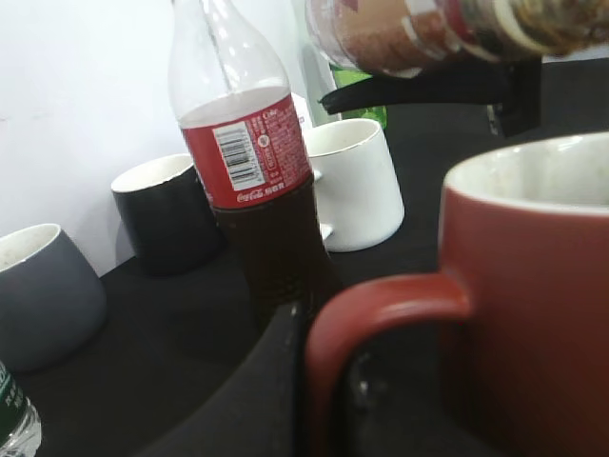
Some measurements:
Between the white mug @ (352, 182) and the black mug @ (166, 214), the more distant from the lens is the black mug.
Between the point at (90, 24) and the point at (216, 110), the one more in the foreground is the point at (216, 110).
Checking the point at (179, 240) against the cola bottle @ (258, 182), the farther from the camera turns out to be the point at (179, 240).
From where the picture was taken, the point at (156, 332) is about 0.35 m away.
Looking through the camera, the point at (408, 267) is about 0.34 m away.
